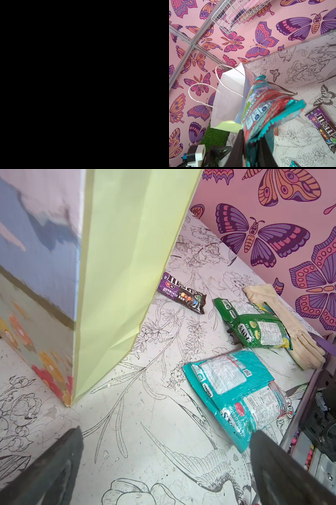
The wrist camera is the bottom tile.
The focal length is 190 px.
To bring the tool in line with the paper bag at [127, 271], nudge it left.
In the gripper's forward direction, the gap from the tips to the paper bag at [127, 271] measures 7.2 centimetres.
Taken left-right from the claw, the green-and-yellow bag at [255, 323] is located 18.6 centimetres to the right.
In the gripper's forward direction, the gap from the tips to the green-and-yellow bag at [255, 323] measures 29.5 centimetres.
